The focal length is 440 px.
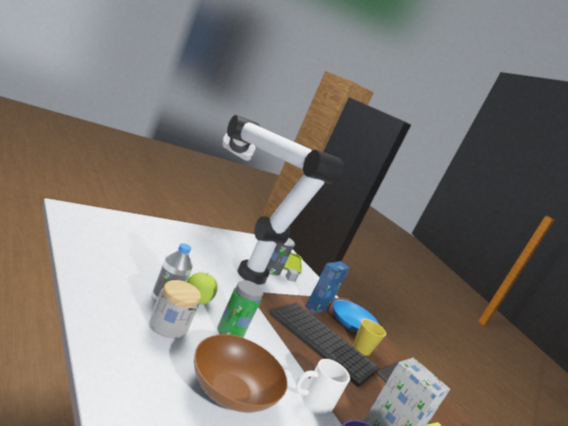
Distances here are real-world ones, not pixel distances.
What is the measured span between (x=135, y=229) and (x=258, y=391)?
26.80 inches

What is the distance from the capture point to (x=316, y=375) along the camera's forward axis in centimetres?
92.4

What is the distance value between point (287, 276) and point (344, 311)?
22.4 centimetres

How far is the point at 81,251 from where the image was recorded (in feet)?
3.68

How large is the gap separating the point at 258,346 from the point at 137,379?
262 millimetres

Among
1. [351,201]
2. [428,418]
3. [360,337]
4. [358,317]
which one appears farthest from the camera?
[351,201]

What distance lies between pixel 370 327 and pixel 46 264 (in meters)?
1.72

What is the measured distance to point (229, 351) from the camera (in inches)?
37.50

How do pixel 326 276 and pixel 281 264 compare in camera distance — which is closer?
pixel 326 276

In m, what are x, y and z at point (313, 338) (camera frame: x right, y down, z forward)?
(0.079, 0.331, 1.167)

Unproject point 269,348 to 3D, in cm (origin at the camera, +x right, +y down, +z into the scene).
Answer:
(-3.5, 32.8, 107.5)

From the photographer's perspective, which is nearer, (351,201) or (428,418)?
(428,418)

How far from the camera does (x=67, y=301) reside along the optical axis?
3.049 feet

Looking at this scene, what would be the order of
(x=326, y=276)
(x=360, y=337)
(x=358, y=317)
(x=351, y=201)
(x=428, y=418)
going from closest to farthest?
(x=428, y=418), (x=360, y=337), (x=326, y=276), (x=358, y=317), (x=351, y=201)

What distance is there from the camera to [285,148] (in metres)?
1.27

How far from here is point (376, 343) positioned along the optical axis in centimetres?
121.8

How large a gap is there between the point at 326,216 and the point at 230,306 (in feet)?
5.10

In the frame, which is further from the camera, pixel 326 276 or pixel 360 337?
pixel 326 276

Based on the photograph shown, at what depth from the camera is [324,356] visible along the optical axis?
112.5cm

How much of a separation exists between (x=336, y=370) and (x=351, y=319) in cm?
43.2

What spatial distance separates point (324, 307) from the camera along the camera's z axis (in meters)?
1.37

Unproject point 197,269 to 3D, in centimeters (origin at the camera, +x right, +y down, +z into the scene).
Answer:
(-25.0, 16.4, 128.8)

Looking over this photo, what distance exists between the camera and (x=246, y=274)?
1341mm
